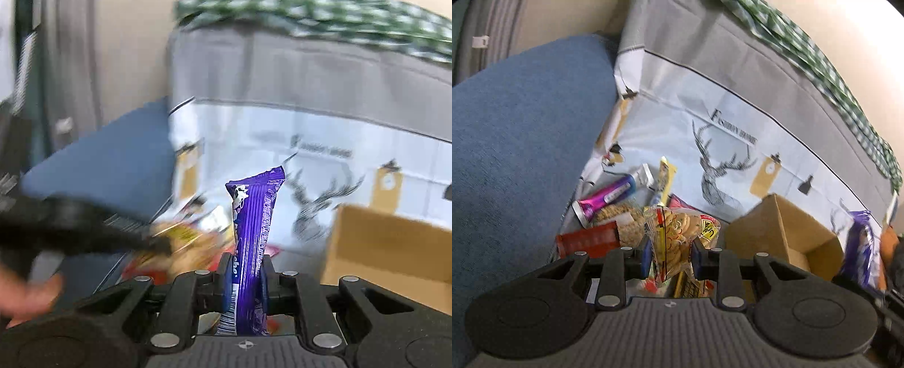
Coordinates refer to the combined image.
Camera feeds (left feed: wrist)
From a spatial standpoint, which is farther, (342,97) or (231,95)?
(231,95)

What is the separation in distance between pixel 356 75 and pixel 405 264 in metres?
0.369

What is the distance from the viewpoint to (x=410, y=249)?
1.093 feet

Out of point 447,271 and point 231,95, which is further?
point 231,95

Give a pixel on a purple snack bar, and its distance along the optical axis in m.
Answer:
(253, 222), 0.126 m

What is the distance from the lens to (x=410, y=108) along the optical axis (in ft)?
1.499

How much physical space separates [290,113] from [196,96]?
0.202m

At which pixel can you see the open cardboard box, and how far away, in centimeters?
(397,243), 33.8 centimeters

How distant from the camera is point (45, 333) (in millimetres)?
51

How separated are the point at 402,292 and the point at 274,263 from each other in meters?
0.212

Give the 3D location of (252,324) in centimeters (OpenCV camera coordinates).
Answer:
(1.0, 5.8, 10.4)

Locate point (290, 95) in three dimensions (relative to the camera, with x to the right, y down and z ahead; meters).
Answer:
(0.130, -0.180, 0.530)

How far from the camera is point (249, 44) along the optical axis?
525mm

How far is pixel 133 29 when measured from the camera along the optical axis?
0.765 metres

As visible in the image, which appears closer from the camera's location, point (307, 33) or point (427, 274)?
point (427, 274)

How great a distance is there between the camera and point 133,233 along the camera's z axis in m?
0.171

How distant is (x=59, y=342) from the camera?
0.049 metres

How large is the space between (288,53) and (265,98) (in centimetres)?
10.7

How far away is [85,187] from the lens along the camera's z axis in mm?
336
